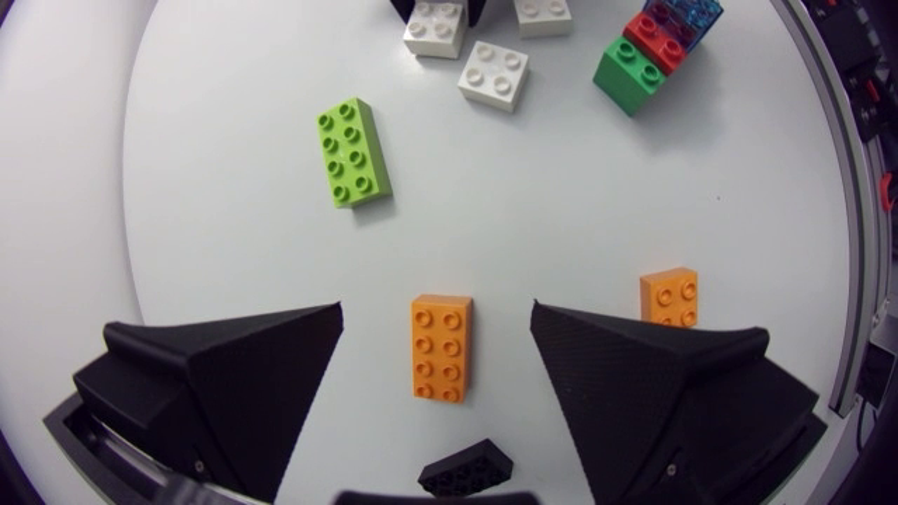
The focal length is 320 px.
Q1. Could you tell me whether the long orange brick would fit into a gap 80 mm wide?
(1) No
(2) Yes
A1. 2

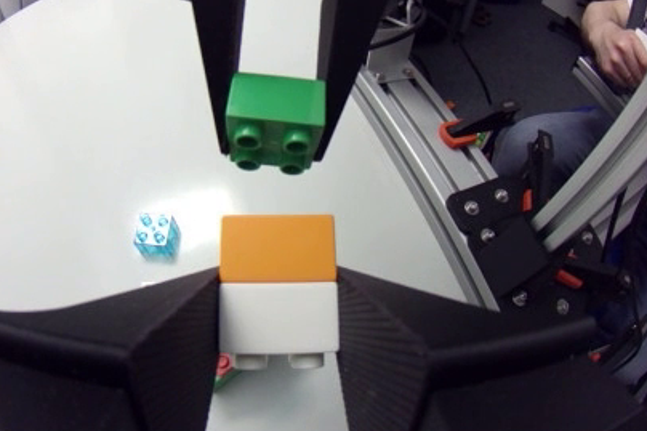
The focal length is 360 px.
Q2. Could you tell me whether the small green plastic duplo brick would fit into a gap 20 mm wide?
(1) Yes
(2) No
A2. 2

